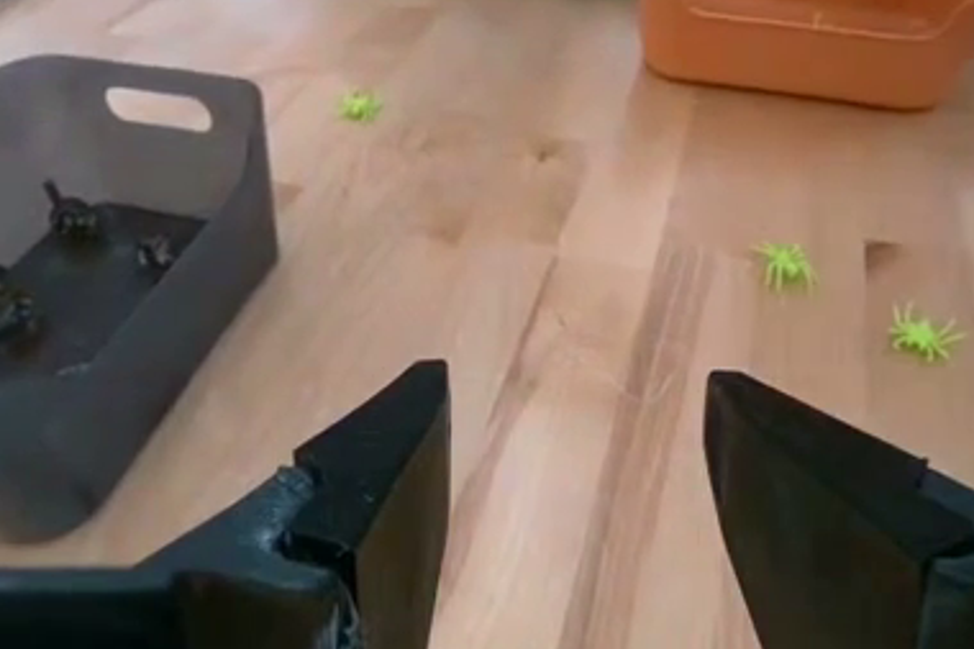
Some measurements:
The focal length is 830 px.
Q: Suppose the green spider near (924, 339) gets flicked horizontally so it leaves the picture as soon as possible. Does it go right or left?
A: right
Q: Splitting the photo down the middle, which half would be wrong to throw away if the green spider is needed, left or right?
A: right
